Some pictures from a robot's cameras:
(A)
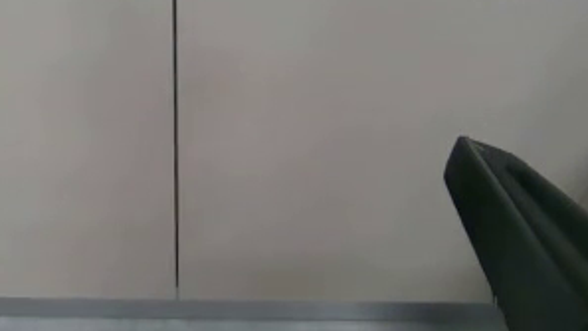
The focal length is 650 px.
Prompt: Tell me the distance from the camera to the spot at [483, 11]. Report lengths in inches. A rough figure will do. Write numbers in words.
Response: Twenty-two inches.

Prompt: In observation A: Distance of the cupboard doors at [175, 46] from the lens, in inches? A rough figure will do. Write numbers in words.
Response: Twenty-one inches.

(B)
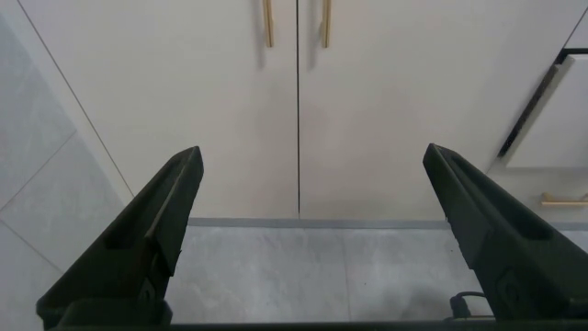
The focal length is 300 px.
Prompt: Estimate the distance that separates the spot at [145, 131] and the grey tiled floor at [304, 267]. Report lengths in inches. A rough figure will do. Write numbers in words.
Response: Twenty-one inches.

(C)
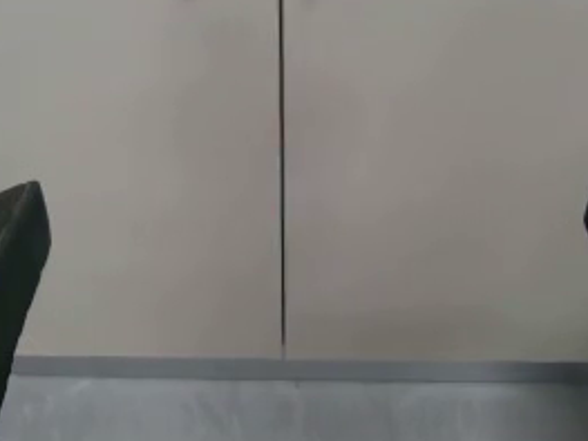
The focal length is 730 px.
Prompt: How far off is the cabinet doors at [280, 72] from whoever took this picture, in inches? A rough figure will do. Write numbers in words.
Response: Twenty-two inches.

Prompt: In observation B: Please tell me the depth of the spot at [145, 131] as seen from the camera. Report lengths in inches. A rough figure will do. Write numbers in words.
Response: Twenty-three inches.

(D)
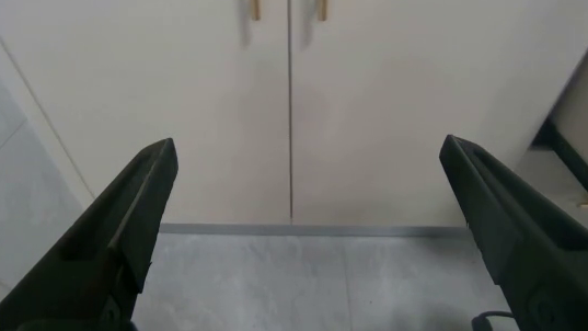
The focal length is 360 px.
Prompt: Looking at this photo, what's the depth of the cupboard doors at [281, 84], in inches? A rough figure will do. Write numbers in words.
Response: Twenty-one inches.

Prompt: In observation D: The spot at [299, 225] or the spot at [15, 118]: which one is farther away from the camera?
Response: The spot at [299, 225].

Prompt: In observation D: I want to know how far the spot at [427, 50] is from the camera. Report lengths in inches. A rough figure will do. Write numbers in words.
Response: Twenty inches.

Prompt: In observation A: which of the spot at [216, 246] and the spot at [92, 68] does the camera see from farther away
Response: The spot at [216, 246].

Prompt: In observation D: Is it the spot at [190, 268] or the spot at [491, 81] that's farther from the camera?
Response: The spot at [190, 268].

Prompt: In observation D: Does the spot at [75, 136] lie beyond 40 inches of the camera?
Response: No.

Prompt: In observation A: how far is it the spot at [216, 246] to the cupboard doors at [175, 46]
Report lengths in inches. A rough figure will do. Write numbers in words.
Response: Ten inches.

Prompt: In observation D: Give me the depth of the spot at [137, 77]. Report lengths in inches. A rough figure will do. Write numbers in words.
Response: Twenty-one inches.

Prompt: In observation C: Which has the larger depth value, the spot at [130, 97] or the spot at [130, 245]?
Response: The spot at [130, 245].

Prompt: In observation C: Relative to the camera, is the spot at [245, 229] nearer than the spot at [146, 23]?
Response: No.

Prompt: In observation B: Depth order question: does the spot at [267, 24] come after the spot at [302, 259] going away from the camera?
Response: No.

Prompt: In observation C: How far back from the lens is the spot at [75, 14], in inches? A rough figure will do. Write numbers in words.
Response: Twenty inches.

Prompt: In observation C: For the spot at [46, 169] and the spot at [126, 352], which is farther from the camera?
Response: The spot at [126, 352].

